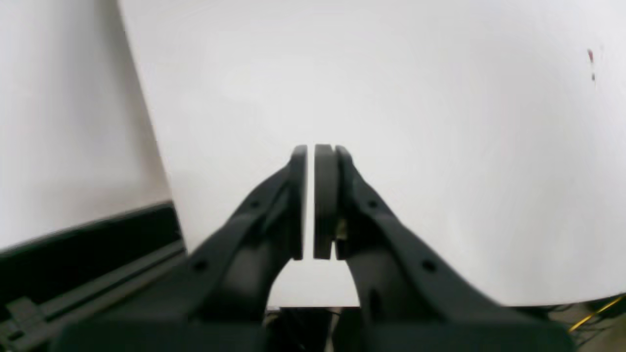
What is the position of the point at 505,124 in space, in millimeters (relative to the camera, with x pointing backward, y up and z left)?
(-209, 43, -148)

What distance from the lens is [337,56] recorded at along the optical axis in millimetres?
247

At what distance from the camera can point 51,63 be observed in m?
0.349

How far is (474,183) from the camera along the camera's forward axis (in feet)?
0.735

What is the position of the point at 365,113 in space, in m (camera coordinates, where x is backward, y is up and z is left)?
(-0.246, 0.060, -0.044)

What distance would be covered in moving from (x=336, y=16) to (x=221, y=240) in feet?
0.793

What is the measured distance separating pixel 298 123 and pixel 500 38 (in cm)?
18.2

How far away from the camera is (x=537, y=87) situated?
0.650ft

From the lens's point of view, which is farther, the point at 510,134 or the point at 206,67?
the point at 206,67

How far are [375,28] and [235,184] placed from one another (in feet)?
0.711

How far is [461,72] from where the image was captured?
0.214 meters

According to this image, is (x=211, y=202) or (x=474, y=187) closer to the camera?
(x=474, y=187)

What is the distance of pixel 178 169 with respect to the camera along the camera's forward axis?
13.16 inches

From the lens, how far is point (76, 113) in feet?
1.215

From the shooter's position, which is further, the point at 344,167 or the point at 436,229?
the point at 436,229

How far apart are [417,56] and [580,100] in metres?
0.122

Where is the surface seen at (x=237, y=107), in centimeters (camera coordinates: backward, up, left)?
(-29.4, 7.9, 8.9)

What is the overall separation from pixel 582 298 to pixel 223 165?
1.177 ft

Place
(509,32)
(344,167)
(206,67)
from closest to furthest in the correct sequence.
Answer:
(344,167)
(509,32)
(206,67)

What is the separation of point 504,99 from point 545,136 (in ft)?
0.134

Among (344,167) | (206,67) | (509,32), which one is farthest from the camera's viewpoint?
(206,67)

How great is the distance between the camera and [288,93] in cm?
27.1

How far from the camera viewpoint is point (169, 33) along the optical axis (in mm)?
308
